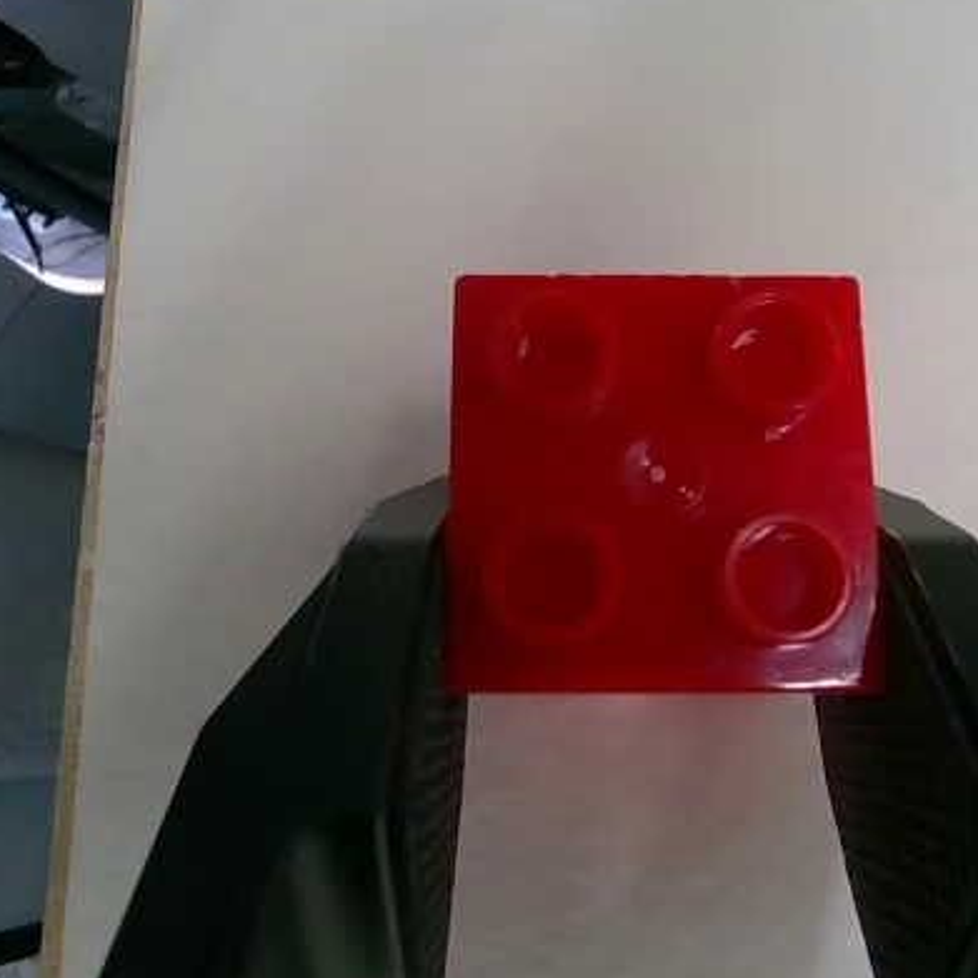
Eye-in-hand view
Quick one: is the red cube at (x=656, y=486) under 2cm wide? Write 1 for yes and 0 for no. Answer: 0
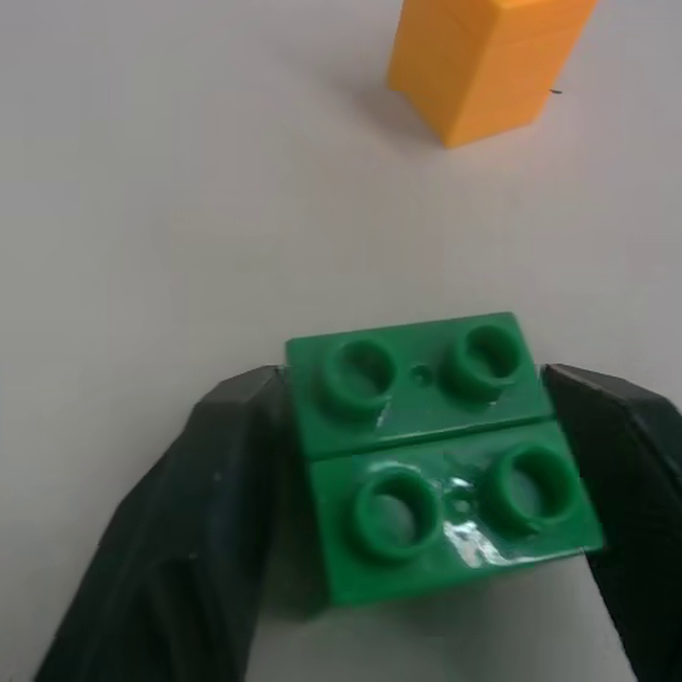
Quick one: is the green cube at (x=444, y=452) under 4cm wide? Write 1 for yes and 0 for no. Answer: 1
